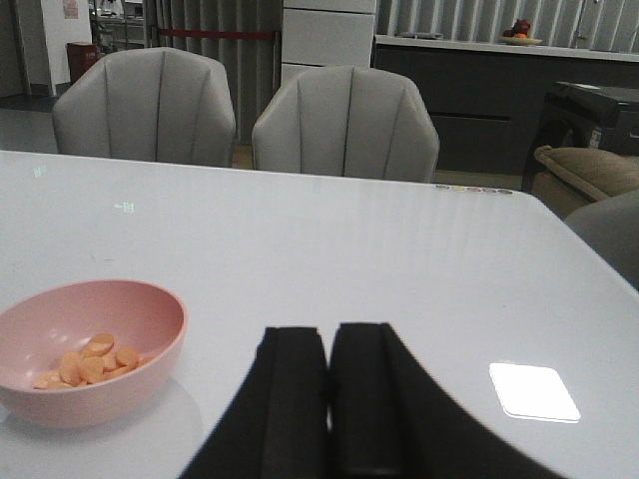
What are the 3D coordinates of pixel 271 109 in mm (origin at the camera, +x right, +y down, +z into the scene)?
(-115, -301, 1245)

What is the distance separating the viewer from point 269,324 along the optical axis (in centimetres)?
45.9

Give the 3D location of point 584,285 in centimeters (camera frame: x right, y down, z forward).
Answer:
(30.9, 6.7, 57.3)

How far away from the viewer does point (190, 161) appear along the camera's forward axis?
4.428 feet

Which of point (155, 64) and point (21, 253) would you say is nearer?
point (21, 253)

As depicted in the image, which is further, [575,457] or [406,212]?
[406,212]

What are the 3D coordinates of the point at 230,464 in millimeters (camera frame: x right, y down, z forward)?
(-12, 33, 69)

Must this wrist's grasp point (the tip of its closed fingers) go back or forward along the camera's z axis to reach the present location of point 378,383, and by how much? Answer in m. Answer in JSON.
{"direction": "back", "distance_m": 0.026}

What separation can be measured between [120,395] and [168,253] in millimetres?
294

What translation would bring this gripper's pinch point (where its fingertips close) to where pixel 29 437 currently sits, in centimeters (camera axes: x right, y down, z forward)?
(-18.9, 10.4, 20.5)

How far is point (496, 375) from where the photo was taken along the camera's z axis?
41.2 cm

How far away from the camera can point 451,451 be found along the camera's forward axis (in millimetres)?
70

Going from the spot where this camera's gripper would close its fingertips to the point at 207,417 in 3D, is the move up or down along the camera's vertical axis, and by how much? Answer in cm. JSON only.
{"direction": "down", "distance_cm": 10.1}

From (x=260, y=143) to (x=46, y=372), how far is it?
36.57 inches

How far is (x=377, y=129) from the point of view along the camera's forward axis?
1278mm

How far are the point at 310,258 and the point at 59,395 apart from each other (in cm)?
34.3

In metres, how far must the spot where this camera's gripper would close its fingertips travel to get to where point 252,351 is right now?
0.316

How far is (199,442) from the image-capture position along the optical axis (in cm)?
32.7

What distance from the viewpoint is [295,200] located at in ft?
2.558

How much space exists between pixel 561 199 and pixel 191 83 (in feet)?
3.581

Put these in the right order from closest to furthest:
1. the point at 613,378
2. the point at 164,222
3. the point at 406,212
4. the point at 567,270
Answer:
1. the point at 613,378
2. the point at 567,270
3. the point at 164,222
4. the point at 406,212

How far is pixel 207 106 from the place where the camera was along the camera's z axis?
1292mm

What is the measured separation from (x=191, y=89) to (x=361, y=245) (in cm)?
89.1

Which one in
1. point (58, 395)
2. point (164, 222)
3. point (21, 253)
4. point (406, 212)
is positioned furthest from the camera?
point (406, 212)

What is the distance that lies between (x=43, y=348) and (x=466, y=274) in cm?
43.6

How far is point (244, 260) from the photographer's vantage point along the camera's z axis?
57.5cm

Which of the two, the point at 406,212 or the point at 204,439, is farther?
the point at 406,212
